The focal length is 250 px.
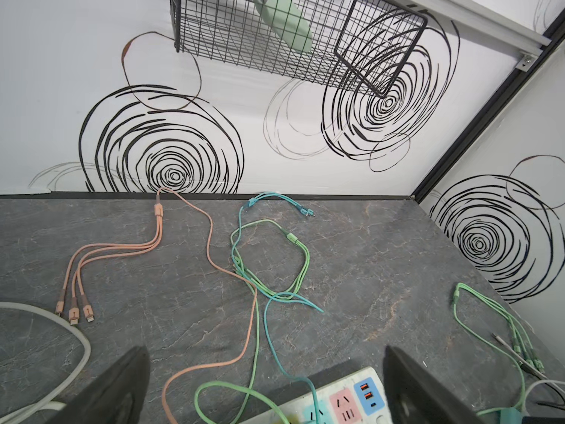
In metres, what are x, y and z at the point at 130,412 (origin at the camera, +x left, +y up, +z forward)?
(0.050, -0.062, 0.079)

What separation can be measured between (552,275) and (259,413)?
708 mm

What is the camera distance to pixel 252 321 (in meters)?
0.39

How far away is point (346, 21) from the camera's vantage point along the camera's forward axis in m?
0.42

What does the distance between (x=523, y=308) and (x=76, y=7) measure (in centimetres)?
104.1

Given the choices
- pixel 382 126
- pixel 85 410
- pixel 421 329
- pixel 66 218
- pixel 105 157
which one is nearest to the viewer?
pixel 85 410

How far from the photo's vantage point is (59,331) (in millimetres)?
300

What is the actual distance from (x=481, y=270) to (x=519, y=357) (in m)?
0.26

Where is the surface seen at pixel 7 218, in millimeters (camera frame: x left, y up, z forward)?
(440, -9, 372)

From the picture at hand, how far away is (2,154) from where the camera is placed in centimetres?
39.2

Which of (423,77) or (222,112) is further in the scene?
(423,77)

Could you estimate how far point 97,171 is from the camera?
0.47 metres

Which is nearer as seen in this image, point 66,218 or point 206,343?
point 206,343

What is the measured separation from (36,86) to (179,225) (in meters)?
0.29

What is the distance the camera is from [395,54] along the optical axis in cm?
52.4

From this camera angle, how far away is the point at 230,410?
0.31 m

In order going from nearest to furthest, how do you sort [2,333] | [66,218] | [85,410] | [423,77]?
[85,410]
[2,333]
[66,218]
[423,77]

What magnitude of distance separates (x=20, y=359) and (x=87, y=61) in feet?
1.26

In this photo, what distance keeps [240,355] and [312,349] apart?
12.5 centimetres

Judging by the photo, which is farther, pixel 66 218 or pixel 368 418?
pixel 66 218

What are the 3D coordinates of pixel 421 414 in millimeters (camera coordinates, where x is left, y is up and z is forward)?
(-39, -53, 73)

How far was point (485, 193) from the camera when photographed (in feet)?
2.38

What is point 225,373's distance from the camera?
0.33 metres
